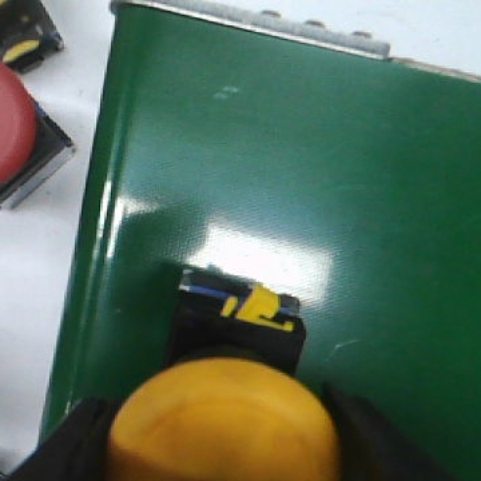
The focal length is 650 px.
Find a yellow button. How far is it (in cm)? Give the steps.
Location: (223, 450)
Edge pixels: (107, 472), (338, 472)
Apparent size = 338 - 107 = 231 px
Actual size ~ 3.9 cm
Depth = focal length * actual size / apparent size = 650 * 3.9 / 231 = 11.0 cm
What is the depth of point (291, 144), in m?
0.190
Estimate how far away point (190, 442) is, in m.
0.105
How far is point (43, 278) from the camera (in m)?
0.255
